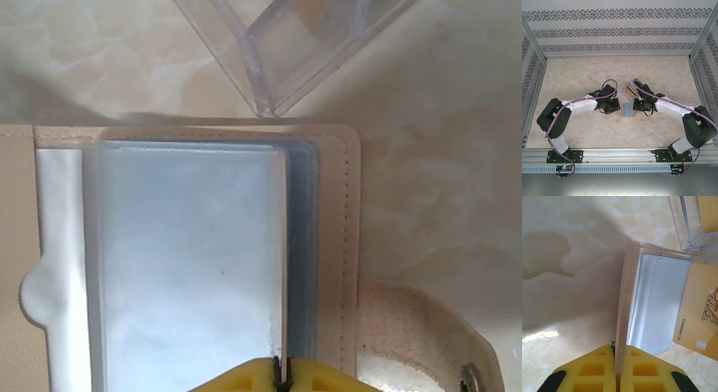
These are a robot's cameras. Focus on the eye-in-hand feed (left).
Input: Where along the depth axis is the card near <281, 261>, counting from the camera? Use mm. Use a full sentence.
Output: The card near <281, 261> is at a depth of 128 millimetres.
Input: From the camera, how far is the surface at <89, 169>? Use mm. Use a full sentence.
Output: The surface at <89, 169> lies at roughly 147 millimetres from the camera.
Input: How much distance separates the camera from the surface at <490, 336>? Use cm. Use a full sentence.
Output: Looking through the camera, the surface at <490, 336> is about 11.9 centimetres away.
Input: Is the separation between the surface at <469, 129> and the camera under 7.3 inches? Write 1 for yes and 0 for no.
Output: 1
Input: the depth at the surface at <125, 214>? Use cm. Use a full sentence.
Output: The surface at <125, 214> lies at roughly 14.3 centimetres from the camera.
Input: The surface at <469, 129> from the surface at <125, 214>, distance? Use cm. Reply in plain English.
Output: Straight-line distance, the surface at <469, 129> to the surface at <125, 214>: 9.8 centimetres.
